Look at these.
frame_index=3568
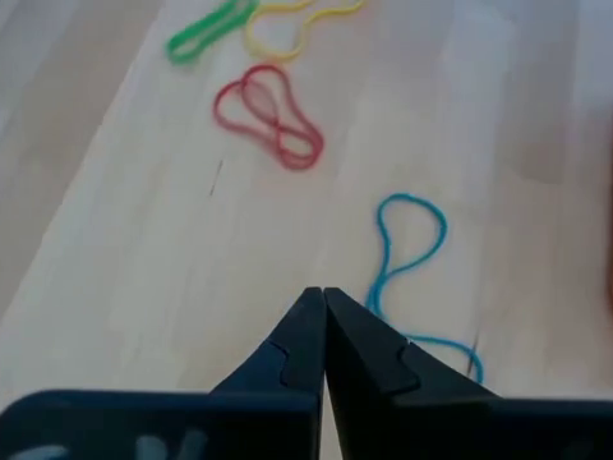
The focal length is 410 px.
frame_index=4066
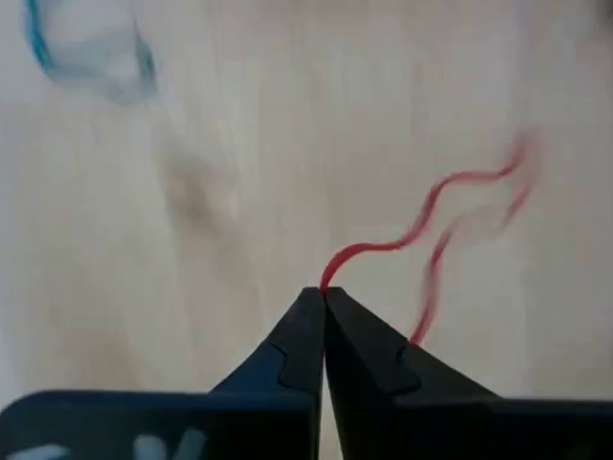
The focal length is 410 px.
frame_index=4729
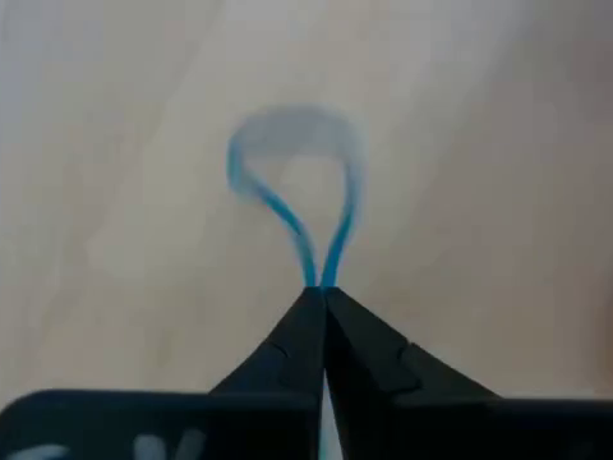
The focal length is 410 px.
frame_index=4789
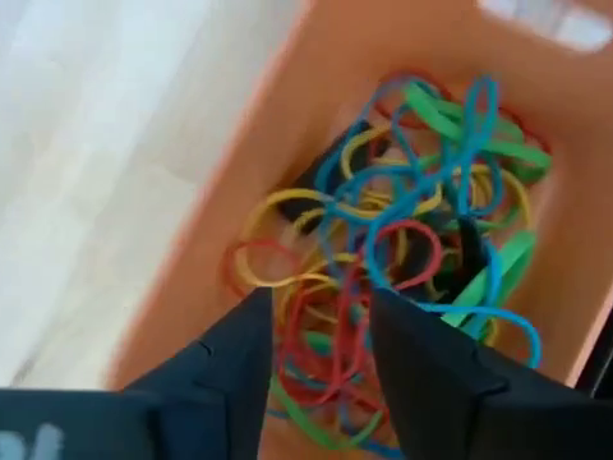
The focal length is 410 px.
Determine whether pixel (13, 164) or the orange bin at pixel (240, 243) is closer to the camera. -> the orange bin at pixel (240, 243)
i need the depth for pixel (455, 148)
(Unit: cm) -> ~18.9 cm
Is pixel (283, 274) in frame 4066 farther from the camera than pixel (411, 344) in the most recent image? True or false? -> true
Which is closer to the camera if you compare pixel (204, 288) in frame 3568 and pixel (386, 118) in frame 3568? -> pixel (204, 288) in frame 3568
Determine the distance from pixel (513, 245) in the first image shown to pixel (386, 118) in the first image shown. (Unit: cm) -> ~10.9 cm
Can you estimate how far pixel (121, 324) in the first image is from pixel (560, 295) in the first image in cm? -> ~24.7 cm
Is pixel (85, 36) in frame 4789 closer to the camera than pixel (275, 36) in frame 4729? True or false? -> false
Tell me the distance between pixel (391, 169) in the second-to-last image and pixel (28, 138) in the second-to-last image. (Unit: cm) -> ~12.5 cm
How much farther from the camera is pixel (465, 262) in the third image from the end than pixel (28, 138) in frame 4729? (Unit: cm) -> 8.4 cm
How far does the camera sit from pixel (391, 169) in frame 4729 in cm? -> ~14.0 cm
